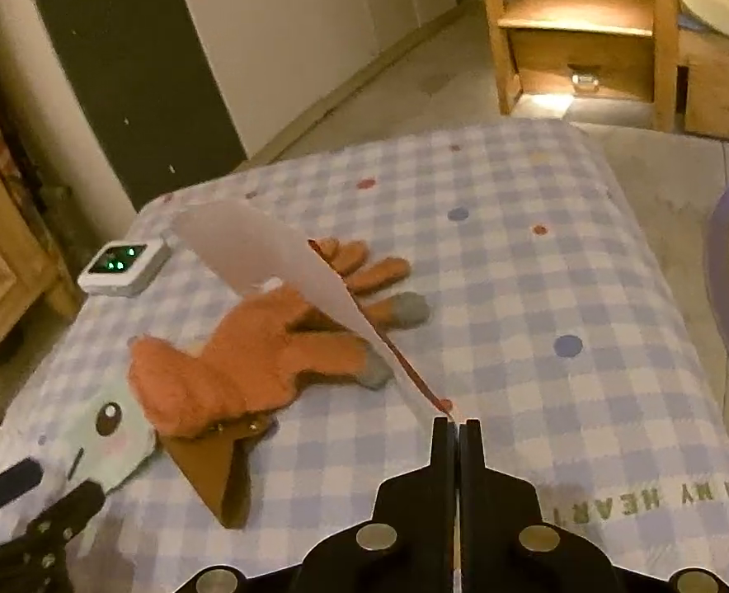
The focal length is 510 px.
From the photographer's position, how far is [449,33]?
2.05m

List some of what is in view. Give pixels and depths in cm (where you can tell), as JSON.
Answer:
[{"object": "flat snack wrapper", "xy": [276, 267]}, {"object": "checked desk", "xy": [532, 280], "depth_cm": 28.1}, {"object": "brown pouch", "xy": [214, 469], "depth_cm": 22.5}, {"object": "orange gloves", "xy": [260, 358], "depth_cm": 26.8}]

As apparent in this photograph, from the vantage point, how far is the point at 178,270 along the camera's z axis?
401mm

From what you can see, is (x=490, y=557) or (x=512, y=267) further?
(x=512, y=267)

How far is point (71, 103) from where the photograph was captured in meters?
0.95

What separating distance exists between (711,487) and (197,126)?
132.5 cm

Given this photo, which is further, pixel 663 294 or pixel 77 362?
pixel 77 362

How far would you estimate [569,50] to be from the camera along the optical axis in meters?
1.21

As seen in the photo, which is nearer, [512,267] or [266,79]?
[512,267]

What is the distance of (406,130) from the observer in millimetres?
1420

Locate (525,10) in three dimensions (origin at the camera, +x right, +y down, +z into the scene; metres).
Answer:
(0.411, -0.800, 1.193)

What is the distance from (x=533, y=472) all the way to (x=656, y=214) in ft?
2.93

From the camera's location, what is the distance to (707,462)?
7.09 inches

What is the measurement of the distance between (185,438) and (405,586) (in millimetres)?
203

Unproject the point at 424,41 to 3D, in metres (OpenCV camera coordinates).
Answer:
(0.224, -1.124, 2.030)

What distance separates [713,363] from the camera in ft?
2.05

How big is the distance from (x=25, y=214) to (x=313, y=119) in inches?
37.68

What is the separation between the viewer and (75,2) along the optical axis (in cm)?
83.5
